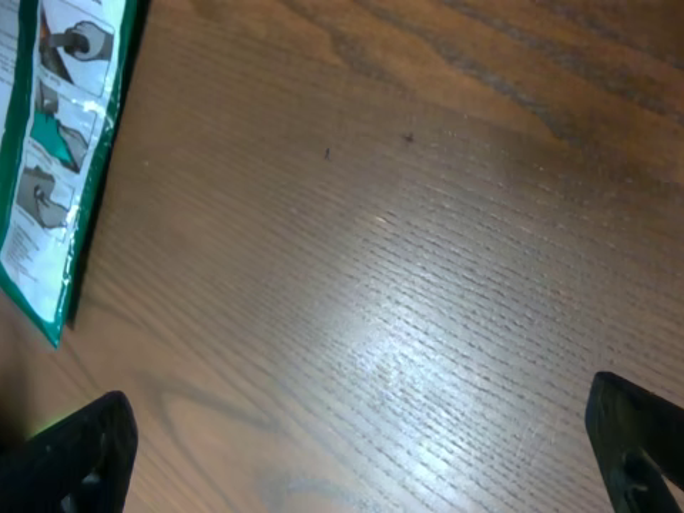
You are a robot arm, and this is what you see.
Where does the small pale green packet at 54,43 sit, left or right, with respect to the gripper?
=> From what I can see, left.
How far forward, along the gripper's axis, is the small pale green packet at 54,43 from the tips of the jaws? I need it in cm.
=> 20.4 centimeters along the approach axis.
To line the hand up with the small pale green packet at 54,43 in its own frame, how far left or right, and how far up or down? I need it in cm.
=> Move the gripper 16.3 centimeters left and 7.2 centimeters up.
